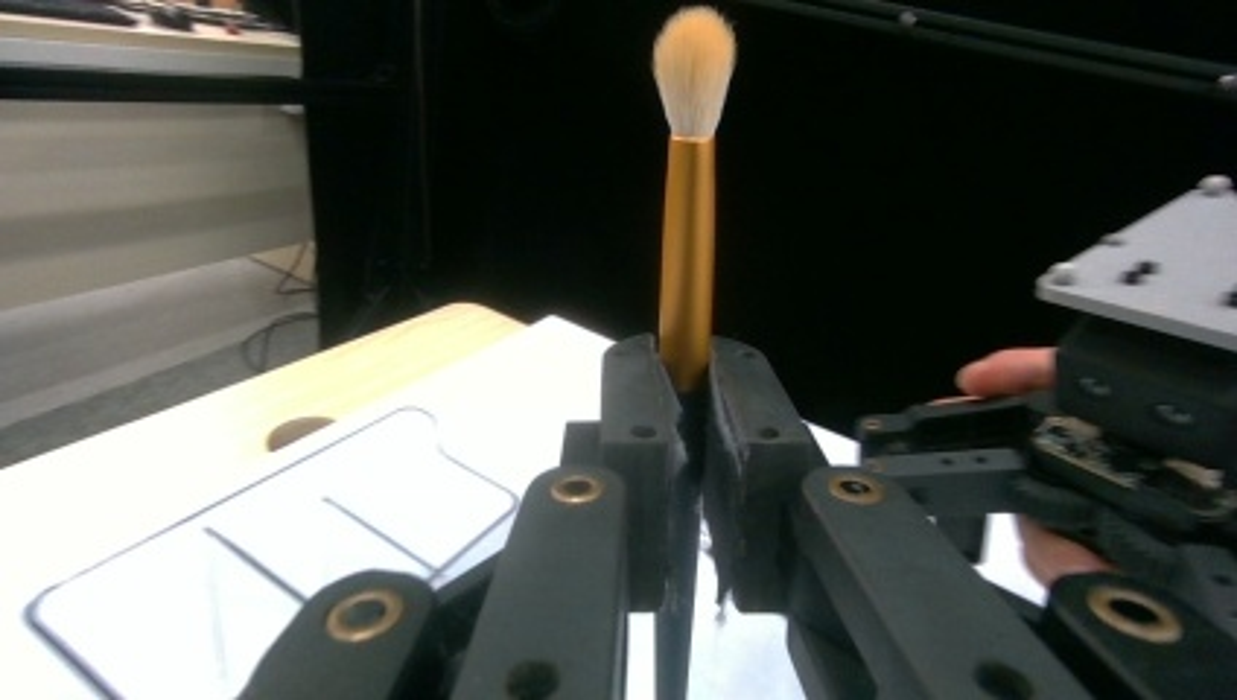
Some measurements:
Q: How much length does the gold ferrule at (684, 319) have? Round it.
A: Around 4 cm.
Q: What distance is there between the makeup brush at (689, 109) and the gold ferrule at (684, 319)? Round it.
A: Around 3 cm.
